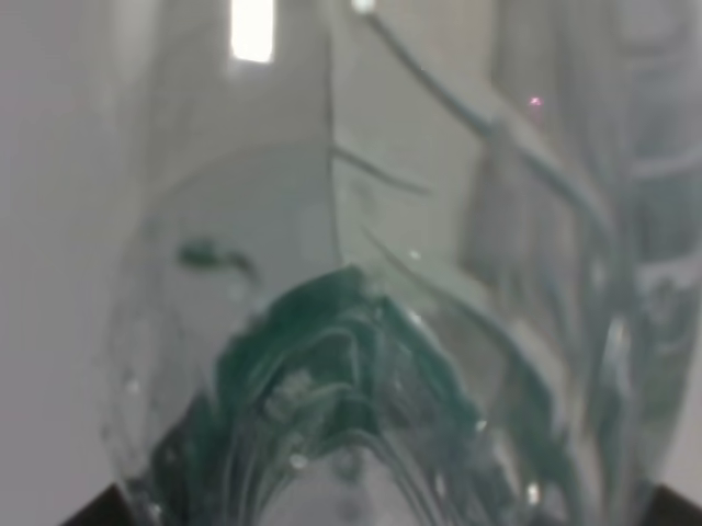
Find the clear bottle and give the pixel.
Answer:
(363,330)

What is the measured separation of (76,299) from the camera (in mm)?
219
